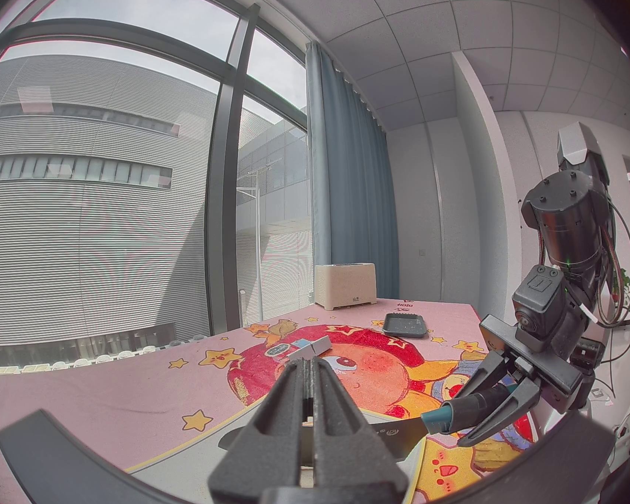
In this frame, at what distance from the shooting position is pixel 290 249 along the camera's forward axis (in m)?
1.256

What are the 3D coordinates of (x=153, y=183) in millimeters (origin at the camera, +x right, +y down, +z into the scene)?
(-637, -286, 609)

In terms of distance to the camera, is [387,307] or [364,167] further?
[364,167]

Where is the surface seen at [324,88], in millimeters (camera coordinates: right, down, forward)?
(86, -1228, 1221)

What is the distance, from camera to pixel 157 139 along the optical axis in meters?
0.601

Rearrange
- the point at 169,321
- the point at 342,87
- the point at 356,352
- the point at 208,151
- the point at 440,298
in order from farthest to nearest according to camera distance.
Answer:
the point at 440,298
the point at 342,87
the point at 208,151
the point at 169,321
the point at 356,352

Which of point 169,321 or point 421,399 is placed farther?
point 169,321

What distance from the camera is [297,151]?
4.403 feet

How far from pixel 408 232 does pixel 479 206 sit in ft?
3.260

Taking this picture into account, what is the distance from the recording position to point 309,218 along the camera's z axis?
144.8 cm

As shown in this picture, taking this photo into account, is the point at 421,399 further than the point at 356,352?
No

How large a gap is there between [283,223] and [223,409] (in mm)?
1103

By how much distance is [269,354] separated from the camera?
340 mm

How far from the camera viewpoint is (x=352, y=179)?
1.469 metres

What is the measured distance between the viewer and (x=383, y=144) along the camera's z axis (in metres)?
2.589

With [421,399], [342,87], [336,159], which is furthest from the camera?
[342,87]

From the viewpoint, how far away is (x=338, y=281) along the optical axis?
0.690 m

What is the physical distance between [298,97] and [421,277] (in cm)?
249.2

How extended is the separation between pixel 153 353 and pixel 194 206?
66.2cm

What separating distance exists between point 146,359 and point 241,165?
964mm

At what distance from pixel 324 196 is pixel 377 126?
7.269 ft

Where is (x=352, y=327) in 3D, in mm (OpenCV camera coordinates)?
(103, 200, 491)

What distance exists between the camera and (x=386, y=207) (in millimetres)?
2263
